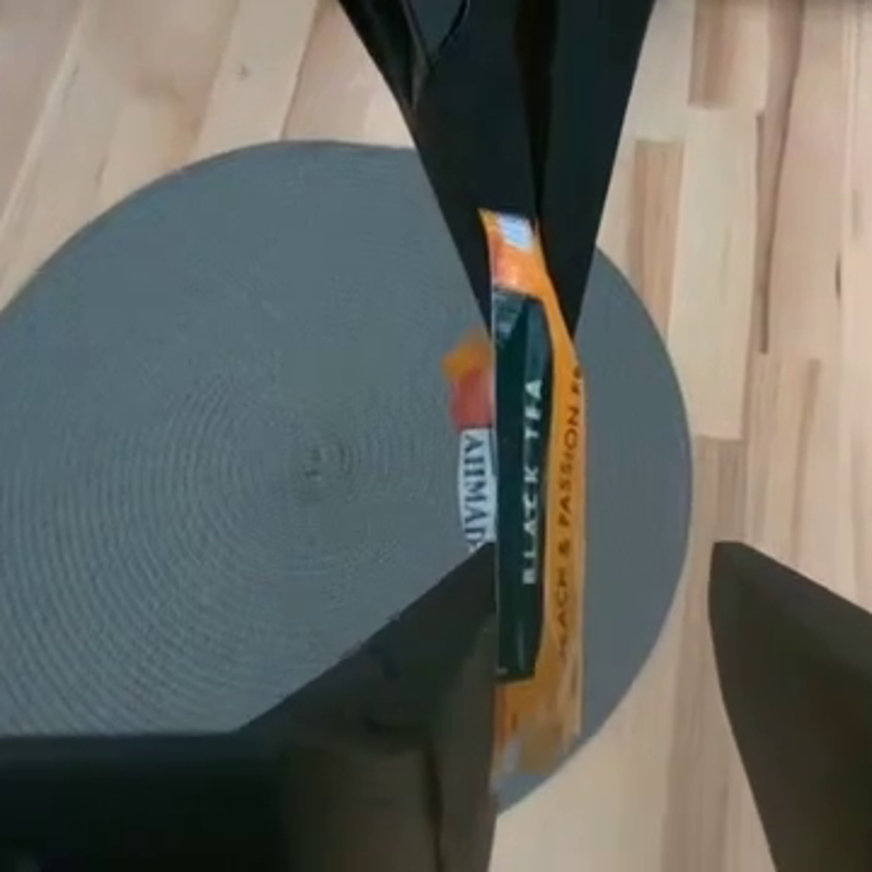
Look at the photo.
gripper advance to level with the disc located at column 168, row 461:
0.264 meters.
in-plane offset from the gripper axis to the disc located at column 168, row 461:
0.199 meters to the left and 0.090 meters down.
